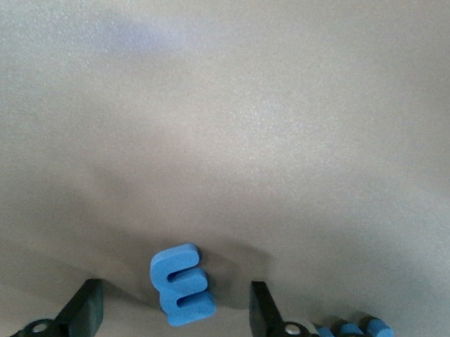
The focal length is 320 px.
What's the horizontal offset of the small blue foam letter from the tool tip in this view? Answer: 0.3 centimetres right.
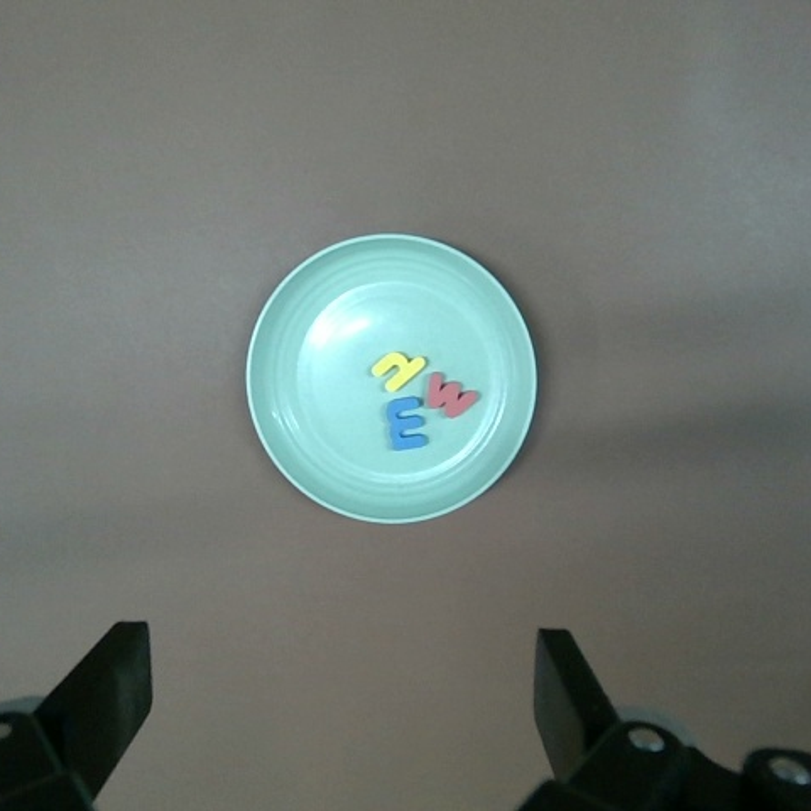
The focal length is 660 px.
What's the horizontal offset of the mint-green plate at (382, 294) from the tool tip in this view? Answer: 0.8 centimetres right.
